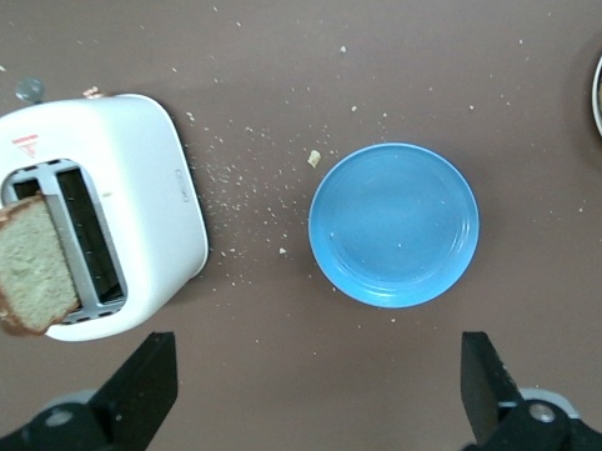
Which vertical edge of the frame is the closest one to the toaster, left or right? Left.
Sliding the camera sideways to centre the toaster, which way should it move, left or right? Left.
